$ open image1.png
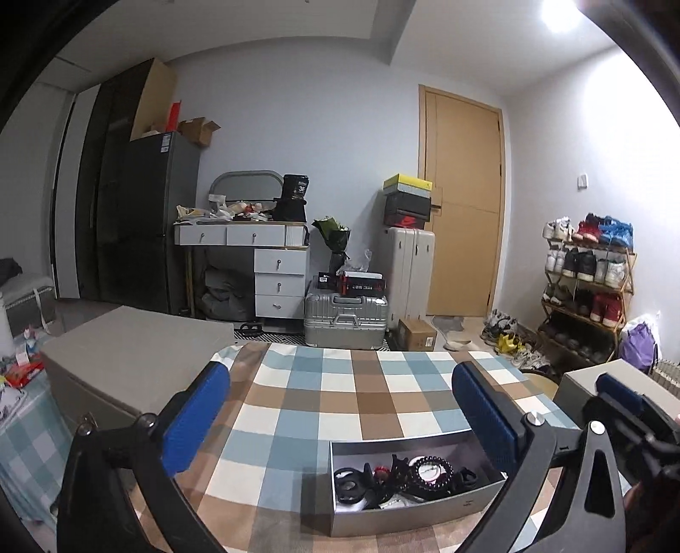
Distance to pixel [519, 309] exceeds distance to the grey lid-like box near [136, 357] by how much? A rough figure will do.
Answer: 1.5 m.
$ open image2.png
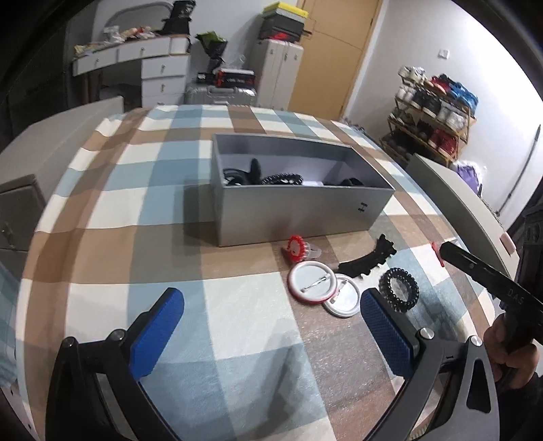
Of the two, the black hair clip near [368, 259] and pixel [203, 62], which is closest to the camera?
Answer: The black hair clip near [368, 259].
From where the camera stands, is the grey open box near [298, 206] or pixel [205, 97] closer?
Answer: The grey open box near [298, 206].
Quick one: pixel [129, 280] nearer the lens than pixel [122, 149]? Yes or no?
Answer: Yes.
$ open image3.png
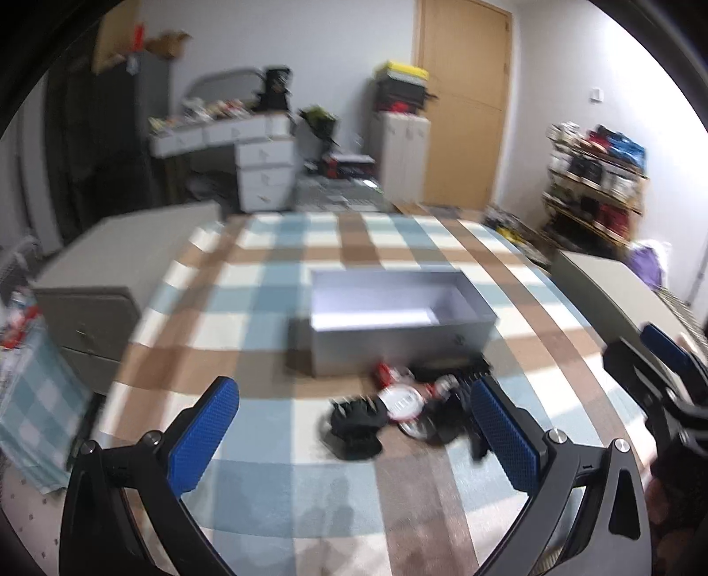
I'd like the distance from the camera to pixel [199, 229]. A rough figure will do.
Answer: 0.5 m.
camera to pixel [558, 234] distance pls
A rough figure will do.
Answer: 1.3 m.
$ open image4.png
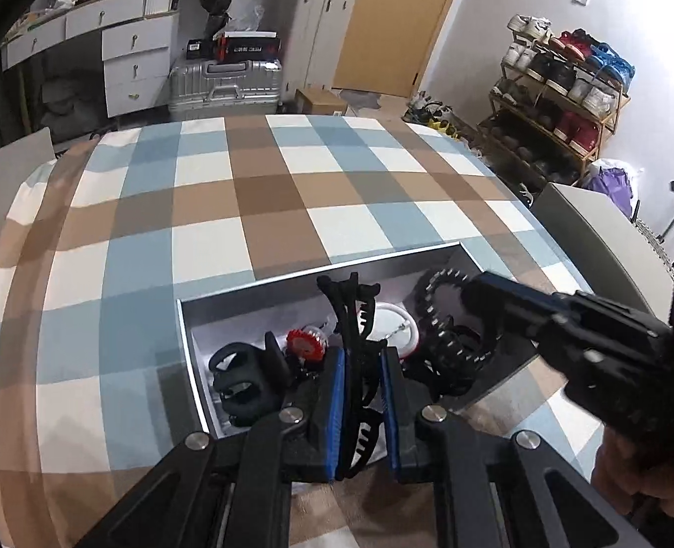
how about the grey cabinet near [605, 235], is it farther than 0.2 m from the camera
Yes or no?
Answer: Yes.
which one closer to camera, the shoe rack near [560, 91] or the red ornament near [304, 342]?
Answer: The red ornament.
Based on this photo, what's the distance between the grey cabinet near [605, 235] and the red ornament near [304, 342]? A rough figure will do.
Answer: 0.5 m.
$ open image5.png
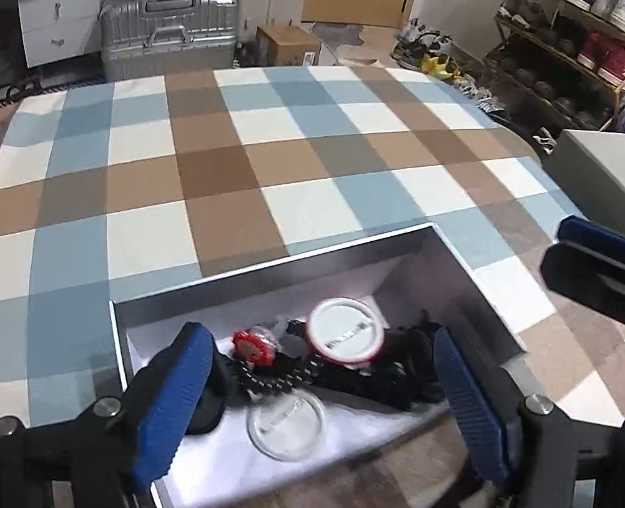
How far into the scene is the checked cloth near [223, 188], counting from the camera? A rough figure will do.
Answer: 0.3 m.
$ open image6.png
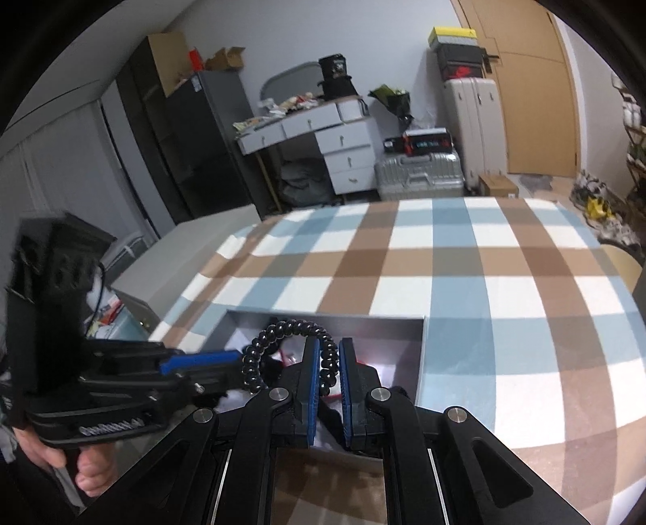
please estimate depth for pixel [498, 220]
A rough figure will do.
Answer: 0.3 m.
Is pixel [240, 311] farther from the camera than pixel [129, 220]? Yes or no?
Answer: No.
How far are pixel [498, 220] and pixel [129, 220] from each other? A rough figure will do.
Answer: 3.6 m.
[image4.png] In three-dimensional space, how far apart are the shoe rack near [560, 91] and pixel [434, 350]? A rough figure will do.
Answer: 1.5 m.
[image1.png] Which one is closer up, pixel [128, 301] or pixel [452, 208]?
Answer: Pixel [128, 301].
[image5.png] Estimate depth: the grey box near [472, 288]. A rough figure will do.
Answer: 0.2 m.
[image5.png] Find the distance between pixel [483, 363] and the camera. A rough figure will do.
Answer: 0.1 m.
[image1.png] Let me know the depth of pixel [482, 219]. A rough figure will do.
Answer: 2.1 m.
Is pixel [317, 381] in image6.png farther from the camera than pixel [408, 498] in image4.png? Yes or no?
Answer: No.
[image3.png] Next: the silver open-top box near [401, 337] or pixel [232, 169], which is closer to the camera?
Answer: The silver open-top box near [401, 337].
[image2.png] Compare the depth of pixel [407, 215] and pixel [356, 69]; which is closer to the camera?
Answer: Pixel [407, 215].
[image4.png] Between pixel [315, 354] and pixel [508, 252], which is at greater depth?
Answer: Pixel [508, 252].
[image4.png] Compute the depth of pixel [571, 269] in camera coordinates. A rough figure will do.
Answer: 0.3 m.
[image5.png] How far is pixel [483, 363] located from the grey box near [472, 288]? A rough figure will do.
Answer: 0.1 m.
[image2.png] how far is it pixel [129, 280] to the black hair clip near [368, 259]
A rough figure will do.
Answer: 0.2 m.
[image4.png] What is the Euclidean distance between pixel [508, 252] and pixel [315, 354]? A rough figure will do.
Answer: 0.3 m.
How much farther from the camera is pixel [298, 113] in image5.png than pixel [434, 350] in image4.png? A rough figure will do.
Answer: 0.2 m.
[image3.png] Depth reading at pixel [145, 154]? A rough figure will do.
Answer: 1.2 m.
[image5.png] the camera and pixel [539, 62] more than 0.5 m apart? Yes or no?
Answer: Yes.
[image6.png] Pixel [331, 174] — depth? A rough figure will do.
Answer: 1.6 m.
